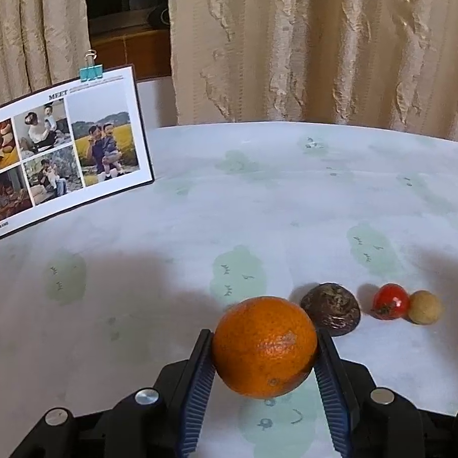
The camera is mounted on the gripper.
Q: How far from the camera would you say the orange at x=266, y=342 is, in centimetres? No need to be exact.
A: That's 10 cm.
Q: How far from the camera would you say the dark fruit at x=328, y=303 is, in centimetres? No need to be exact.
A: That's 20 cm.
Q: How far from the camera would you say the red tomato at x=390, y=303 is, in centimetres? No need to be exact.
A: That's 20 cm.
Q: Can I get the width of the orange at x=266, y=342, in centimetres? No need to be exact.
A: I'd say 4 cm.
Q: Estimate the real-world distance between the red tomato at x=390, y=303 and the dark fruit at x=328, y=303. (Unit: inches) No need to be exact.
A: About 2 in apart.
